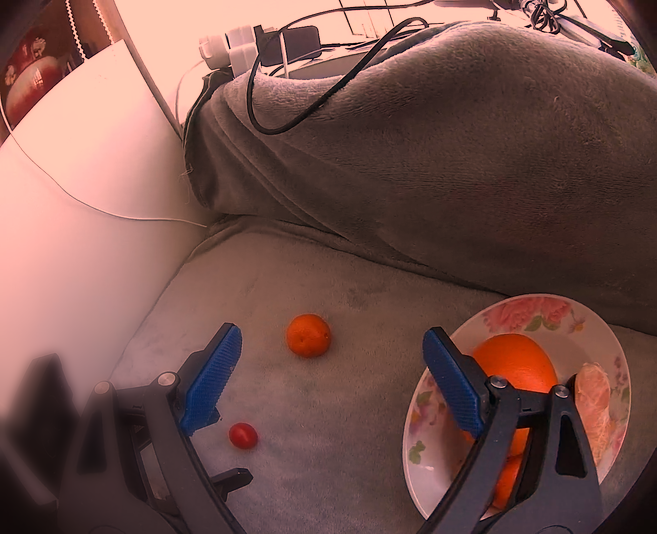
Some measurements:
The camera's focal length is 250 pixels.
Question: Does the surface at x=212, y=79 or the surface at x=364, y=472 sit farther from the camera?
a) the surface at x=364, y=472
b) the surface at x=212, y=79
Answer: b

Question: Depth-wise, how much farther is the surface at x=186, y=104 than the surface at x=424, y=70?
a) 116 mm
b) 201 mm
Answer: b

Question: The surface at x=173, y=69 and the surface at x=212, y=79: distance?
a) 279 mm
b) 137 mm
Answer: b

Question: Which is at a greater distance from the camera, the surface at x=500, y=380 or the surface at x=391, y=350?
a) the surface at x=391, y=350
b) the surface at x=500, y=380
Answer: a

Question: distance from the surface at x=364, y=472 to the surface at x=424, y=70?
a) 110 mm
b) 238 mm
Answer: b

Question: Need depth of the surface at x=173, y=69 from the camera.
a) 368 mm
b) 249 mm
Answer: b

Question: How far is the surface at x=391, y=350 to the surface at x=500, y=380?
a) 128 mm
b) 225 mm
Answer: a

